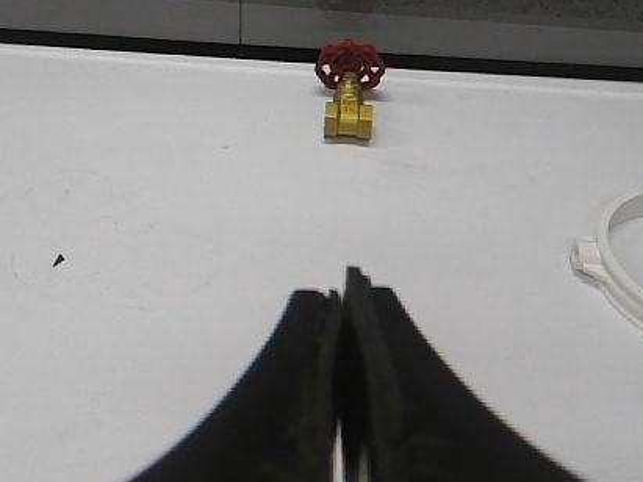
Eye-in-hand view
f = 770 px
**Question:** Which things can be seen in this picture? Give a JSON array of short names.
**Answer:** ["brass valve with a red handwheel", "white ring-shaped object", "dark gripper", "white surface"]

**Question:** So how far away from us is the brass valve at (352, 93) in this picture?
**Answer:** Roughly 548 millimetres

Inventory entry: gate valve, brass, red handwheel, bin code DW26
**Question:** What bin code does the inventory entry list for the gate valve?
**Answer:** The gate valve's bin code is DW26.

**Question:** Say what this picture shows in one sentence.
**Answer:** A dark, blurry gripper points across a white surface towards a brass valve with a red handwheel, with part of a white ring-shaped object at the right edge.

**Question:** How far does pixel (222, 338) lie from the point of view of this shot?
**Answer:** Roughly 413 millimetres

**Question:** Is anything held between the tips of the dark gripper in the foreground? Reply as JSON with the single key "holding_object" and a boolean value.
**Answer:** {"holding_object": false}

